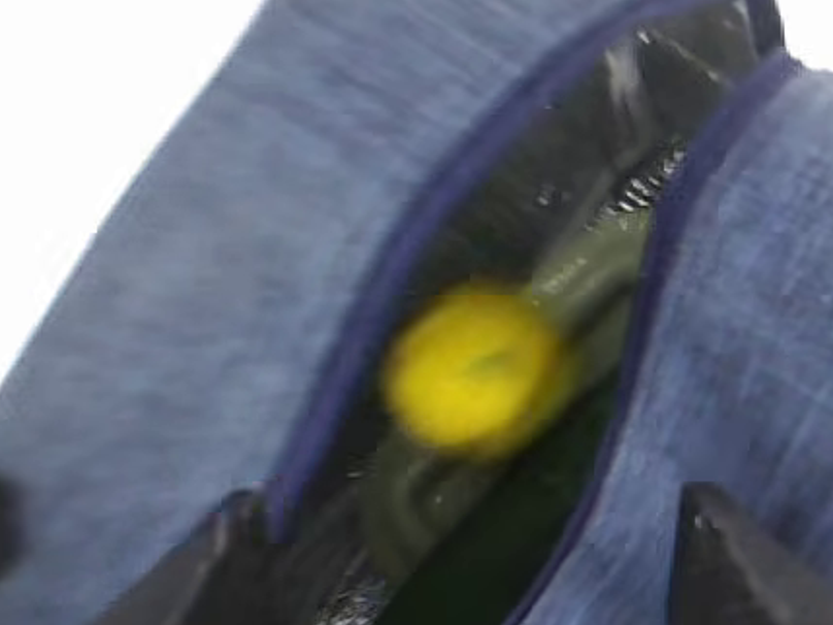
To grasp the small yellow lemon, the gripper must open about 2.9 centimeters.
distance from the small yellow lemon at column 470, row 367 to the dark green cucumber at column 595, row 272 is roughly 2.6 centimeters
